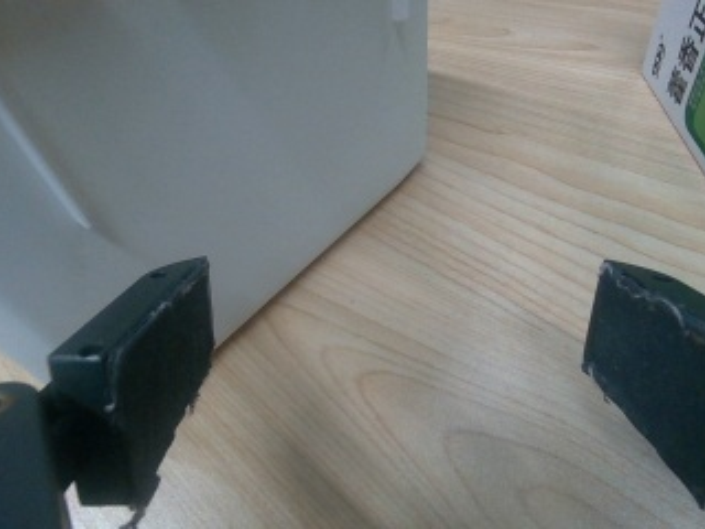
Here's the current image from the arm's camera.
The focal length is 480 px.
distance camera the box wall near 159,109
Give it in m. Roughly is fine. 0.10 m.
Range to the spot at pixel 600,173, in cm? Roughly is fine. 19 cm.
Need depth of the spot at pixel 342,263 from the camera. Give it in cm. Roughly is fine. 17 cm.
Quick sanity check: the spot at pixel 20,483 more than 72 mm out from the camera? No.
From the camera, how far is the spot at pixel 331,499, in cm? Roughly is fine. 12 cm.
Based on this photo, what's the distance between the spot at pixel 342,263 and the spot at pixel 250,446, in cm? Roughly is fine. 7 cm.
